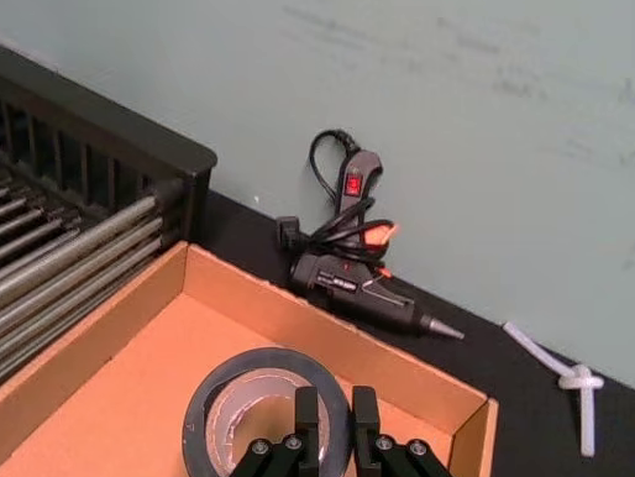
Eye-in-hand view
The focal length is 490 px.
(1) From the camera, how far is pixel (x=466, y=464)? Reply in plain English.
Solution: 9.5 inches from the camera.
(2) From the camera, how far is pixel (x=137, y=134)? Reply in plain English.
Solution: 11.4 inches from the camera.
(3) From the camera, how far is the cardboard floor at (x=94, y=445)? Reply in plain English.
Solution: 8.8 inches from the camera.
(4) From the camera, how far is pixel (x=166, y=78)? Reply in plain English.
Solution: 15.3 inches from the camera.
